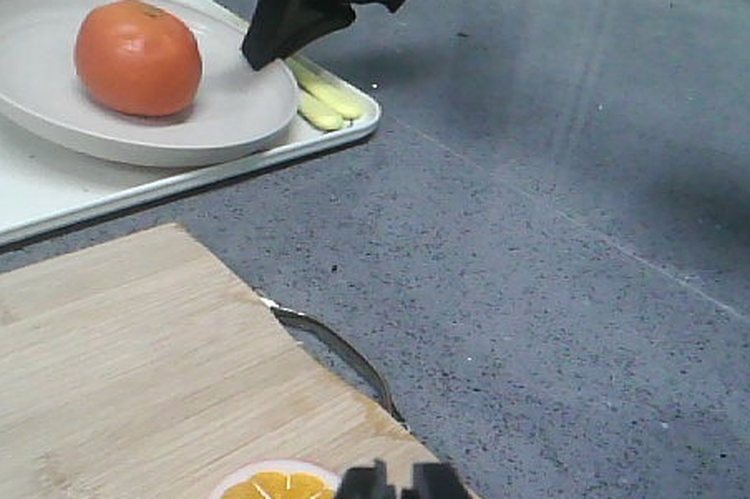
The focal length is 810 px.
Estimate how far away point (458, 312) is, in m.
0.419
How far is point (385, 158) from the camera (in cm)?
53.6
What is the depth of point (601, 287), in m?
0.450
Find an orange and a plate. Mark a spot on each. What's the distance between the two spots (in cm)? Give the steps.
Orange: pixel (136, 52), depth ≈ 47.4 cm
Plate: pixel (15, 33), depth ≈ 53.7 cm
Difference in the image plane ≈ 10.5 cm
Depth difference = 53.7 - 47.4 = 6.3 cm
Total distance = √(difference in the image plane² + depth difference²) = √(10.5² + 6.3²) = 12.2 cm
